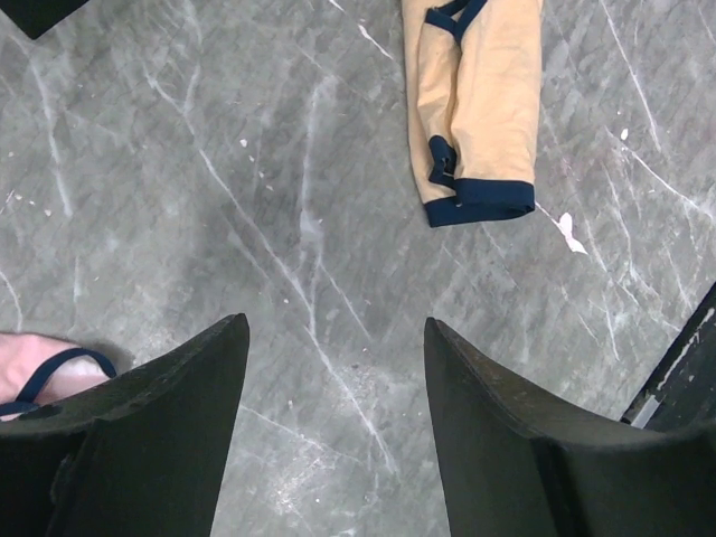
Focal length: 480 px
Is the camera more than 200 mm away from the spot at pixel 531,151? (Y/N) Y.
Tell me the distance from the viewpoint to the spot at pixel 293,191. 287 mm.
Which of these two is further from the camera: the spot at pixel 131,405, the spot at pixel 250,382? The spot at pixel 250,382.
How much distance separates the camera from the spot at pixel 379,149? 299 mm.
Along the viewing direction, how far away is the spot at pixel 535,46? 302 mm.
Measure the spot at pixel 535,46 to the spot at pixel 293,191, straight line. 177 mm.
